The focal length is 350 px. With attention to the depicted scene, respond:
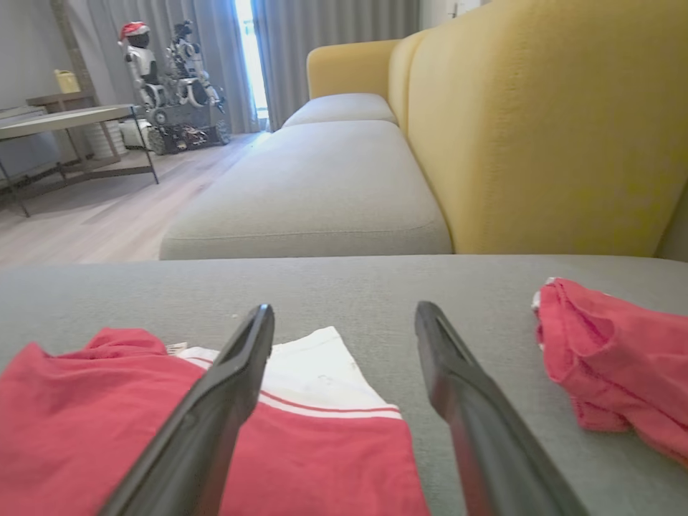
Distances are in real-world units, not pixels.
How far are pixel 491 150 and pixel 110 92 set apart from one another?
4028 millimetres

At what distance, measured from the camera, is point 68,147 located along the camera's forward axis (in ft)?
8.44

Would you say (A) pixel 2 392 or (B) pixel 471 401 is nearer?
(B) pixel 471 401

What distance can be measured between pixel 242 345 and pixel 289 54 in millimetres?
3879

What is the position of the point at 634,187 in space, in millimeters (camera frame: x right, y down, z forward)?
(419, -102, 511)

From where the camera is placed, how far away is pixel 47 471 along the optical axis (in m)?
0.14

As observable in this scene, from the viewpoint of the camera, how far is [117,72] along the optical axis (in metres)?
3.42

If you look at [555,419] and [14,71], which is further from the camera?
[14,71]

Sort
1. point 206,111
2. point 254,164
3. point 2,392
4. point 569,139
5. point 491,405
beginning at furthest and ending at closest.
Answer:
point 206,111
point 254,164
point 569,139
point 2,392
point 491,405

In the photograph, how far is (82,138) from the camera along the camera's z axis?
275.0 centimetres

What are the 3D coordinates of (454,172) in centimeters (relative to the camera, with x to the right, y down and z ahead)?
(20.2, -15.6, 66.1)

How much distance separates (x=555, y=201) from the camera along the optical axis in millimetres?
530

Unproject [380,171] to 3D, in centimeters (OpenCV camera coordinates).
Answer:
(8.5, -20.3, 85.5)

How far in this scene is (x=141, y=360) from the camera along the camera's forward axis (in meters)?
0.20

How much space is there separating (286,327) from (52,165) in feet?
9.67

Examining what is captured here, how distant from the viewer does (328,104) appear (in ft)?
7.33

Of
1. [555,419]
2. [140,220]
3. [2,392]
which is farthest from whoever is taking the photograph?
[140,220]

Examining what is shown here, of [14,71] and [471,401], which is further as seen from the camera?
[14,71]

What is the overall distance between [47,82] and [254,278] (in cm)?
354.1

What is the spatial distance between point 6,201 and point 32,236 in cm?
97.1

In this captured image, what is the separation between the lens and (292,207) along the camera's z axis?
0.69 meters

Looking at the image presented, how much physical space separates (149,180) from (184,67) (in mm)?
1353

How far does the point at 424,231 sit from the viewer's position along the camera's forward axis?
0.65m
